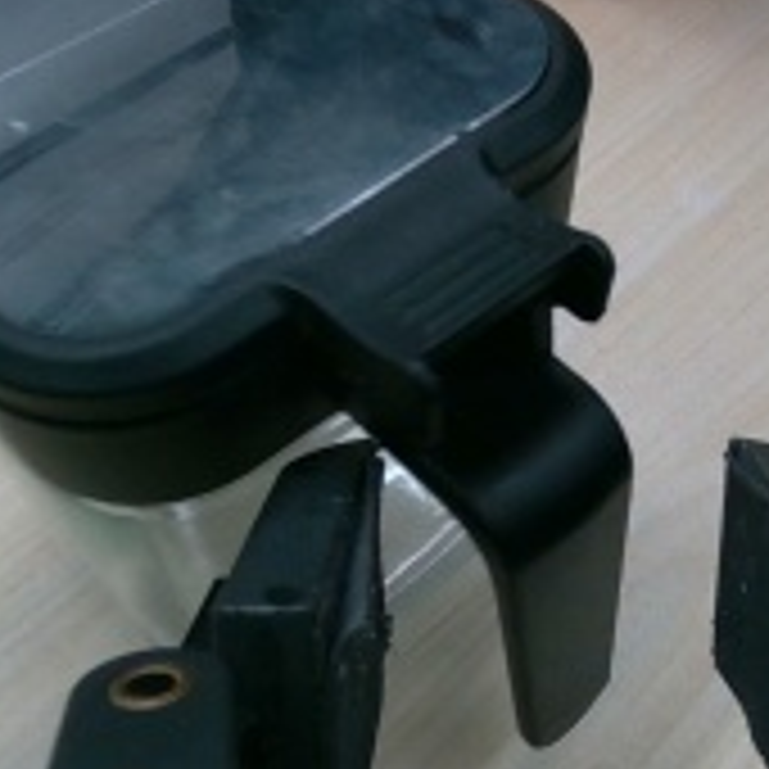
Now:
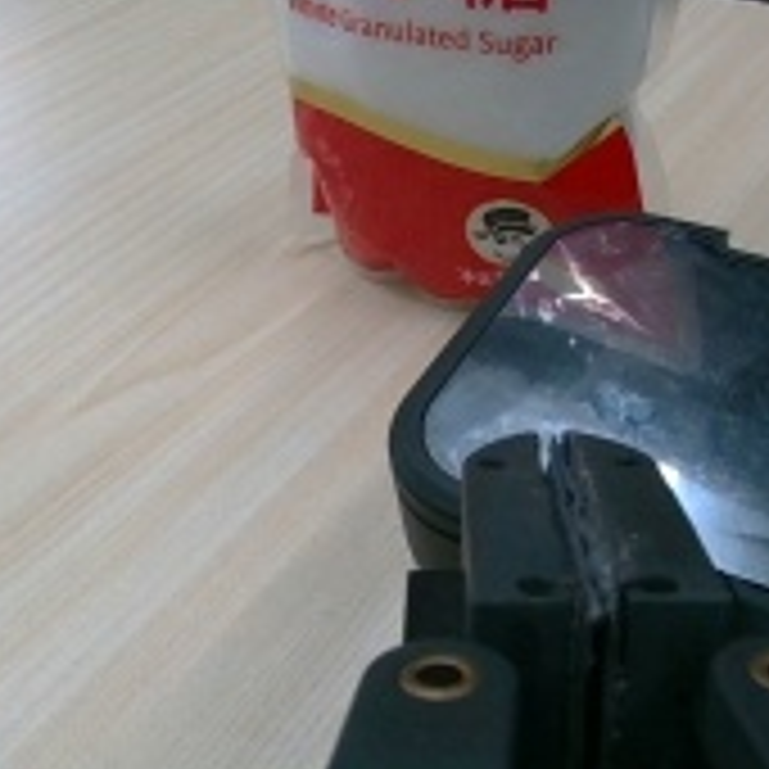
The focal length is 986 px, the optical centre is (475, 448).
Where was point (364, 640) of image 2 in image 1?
hidden
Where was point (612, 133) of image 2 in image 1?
out of view
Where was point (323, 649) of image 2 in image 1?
hidden
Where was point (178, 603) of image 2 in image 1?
hidden
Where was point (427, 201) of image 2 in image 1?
out of view
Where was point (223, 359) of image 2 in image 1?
out of view
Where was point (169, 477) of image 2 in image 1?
hidden
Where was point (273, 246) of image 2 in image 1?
out of view
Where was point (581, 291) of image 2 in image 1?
out of view
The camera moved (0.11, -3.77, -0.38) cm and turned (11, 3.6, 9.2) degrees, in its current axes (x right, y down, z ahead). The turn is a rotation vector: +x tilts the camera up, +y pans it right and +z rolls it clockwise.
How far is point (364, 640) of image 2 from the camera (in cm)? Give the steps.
Match in image 1: hidden, so can't triangulate
Depth by eye ≈ 21.8 cm
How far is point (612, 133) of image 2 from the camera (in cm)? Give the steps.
Match in image 1: out of view, so can't triangulate
Depth by eye ≈ 24.9 cm
